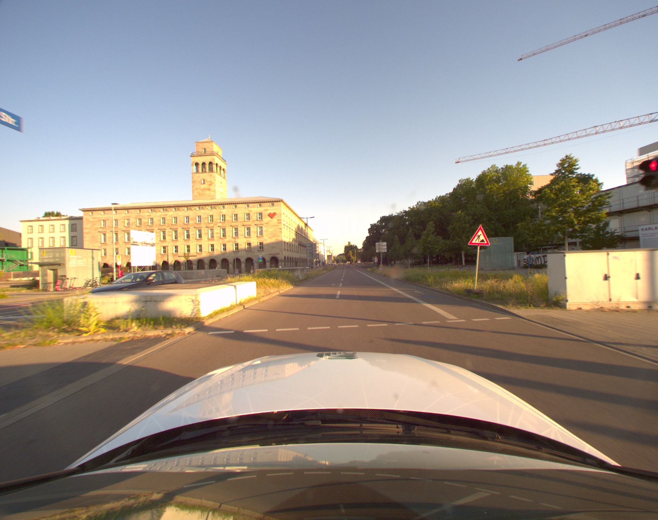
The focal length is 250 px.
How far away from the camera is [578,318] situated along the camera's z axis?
20.9ft

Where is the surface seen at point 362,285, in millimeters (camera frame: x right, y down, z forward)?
(2100, 1951, 17889)

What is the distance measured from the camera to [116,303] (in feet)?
21.1

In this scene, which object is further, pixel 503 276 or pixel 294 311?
pixel 503 276

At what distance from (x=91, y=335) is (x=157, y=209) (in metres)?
80.7

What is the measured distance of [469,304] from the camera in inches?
350

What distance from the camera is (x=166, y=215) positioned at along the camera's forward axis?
70405 mm

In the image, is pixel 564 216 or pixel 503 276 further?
pixel 503 276

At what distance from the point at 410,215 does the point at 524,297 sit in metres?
56.4

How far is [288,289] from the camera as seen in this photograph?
14733 mm

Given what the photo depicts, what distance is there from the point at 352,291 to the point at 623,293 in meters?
10.2

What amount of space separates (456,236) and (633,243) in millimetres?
21373

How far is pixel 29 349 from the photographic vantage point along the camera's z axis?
15.7 ft

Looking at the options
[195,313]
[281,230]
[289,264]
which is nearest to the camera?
[195,313]

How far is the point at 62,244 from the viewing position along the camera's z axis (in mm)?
75851

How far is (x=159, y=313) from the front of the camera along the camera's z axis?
6.39 metres

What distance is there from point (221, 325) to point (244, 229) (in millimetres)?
67633

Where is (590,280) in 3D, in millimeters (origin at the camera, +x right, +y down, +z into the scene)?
(7579, 649, 7257)

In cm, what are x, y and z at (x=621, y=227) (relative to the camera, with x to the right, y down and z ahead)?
(3070, -327, 2621)

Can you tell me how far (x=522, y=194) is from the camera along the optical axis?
60.1 m

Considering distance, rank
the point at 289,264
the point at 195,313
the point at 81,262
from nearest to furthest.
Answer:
1. the point at 195,313
2. the point at 81,262
3. the point at 289,264

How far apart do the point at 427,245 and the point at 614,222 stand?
20.2m

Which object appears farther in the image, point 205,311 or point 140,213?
point 140,213
